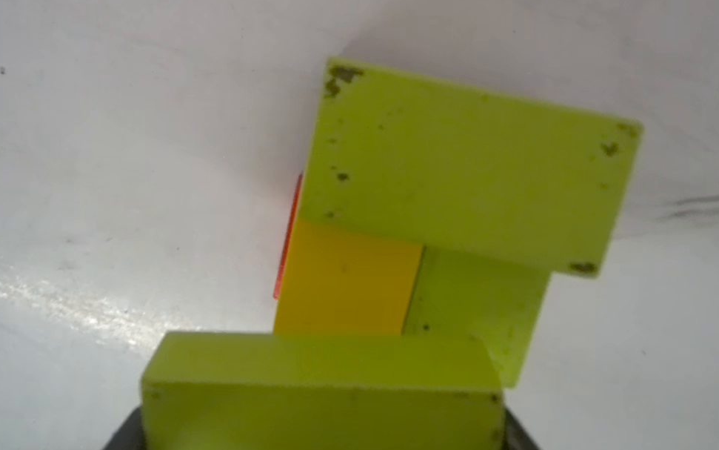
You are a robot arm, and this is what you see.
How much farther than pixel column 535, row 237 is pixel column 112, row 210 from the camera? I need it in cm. Around 4.0 cm.
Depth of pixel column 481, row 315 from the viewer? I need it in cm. Around 12.1 cm.
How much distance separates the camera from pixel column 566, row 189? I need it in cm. Around 9.7 cm.
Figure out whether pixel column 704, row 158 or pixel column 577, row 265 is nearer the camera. Pixel column 577, row 265.
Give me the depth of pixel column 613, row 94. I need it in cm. Around 13.7 cm.
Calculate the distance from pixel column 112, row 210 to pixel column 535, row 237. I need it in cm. Around 11.2 cm.
